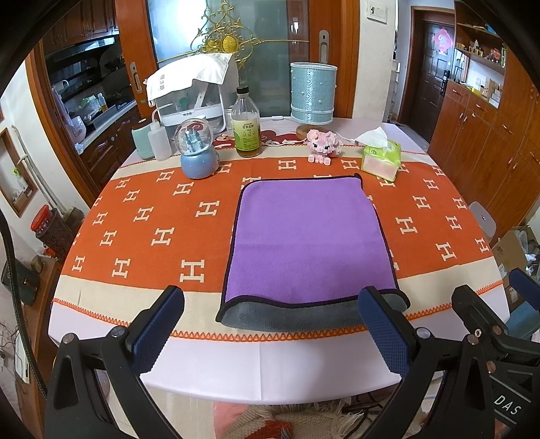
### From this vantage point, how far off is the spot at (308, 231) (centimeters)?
Somewhere near 38.2 centimeters.

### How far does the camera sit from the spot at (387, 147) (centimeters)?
I'd say 45.2 centimeters.

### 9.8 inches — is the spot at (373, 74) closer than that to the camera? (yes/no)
No.

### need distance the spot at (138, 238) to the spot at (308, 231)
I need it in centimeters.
Estimated: 36.4 centimeters.

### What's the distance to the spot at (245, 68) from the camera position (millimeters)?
632 millimeters or so.

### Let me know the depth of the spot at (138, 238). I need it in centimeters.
Close to 39.8 centimeters.

